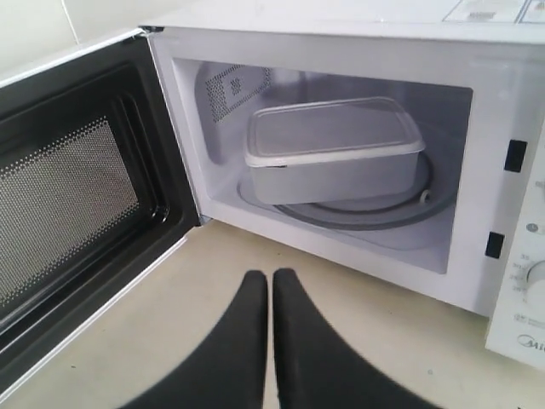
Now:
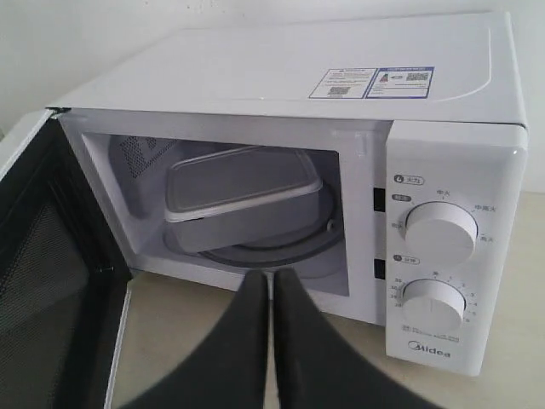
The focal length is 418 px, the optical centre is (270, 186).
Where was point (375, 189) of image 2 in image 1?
[513, 142]
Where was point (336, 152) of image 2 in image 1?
[471, 90]
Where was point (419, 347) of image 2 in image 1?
[531, 343]
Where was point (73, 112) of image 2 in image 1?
[166, 32]
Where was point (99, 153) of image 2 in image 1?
[185, 85]
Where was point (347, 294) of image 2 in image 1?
[443, 271]
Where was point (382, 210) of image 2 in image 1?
[516, 170]
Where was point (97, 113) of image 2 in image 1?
[190, 35]
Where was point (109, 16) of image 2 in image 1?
out of view
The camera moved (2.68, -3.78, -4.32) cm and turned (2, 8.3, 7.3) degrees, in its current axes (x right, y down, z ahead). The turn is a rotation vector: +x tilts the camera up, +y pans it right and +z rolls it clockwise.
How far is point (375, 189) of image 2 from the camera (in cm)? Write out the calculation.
Match in image 1: (513, 142)
Lens distortion: small
Without the rotation = (513, 142) rotated by (-2, -8.3, -7.3) degrees = (431, 135)
Shift in x = 431 - 375 = 56 px
Pixels from centre = 431 - 270 = 161 px
Depth = (focal length * move right - pixels from centre * move ahead) / shift = (418 * 2.68 - 161 * (-4.32)) / 56 = (1120.24 - (-695.52)) / 56 = 1815.76 / 56 = 32.4 cm
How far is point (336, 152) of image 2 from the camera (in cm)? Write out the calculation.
Match in image 1: (471, 90)
Lens distortion: small
Without the rotation = (471, 90) rotated by (-2, -8.3, -7.3) degrees = (388, 90)
Shift in y = 90 - 152 = -62 px
Pixels from centre = 90 - 186 = -96 px
Depth = (focal length * move down - pixels from centre * move ahead) / shift = (418 * (-3.78) - (-96) * (-4.32)) / (-62) = (-1580.04 - 414.72) / (-62) = -1994.76 / (-62) = 32.2 cm
